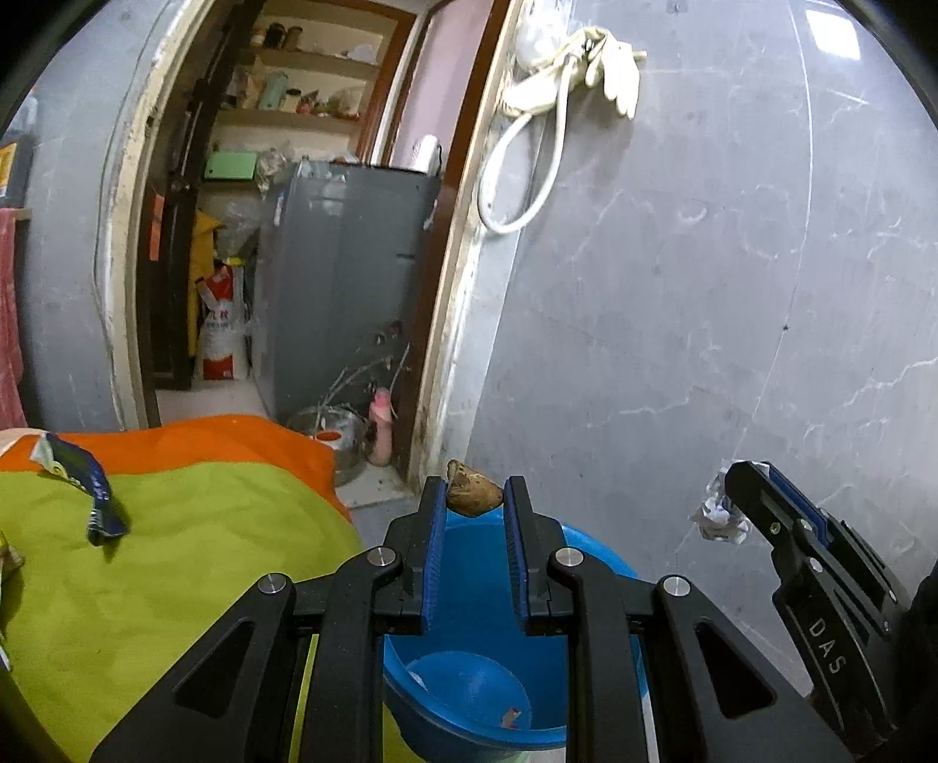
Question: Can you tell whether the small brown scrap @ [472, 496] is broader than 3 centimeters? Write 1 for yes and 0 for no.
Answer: 0

